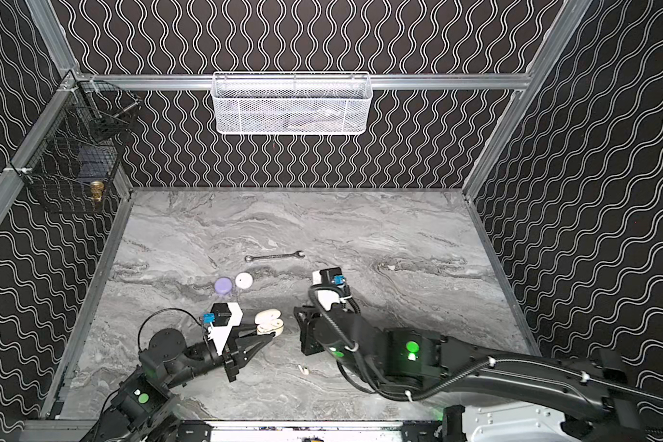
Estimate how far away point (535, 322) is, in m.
0.943
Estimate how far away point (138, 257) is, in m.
1.060
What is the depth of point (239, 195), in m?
1.210
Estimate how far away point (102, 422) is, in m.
0.558
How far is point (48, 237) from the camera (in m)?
0.857
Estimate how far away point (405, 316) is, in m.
0.943
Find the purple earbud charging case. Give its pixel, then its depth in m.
(223, 285), 0.982 m
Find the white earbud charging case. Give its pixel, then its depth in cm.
(241, 277), 100.4 cm
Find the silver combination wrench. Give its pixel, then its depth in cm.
(298, 253), 106.1 cm
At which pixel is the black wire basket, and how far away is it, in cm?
(73, 166), 94.9 cm
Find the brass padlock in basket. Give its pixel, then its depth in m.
(96, 186), 0.832 m
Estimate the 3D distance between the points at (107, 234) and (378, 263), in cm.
85.4
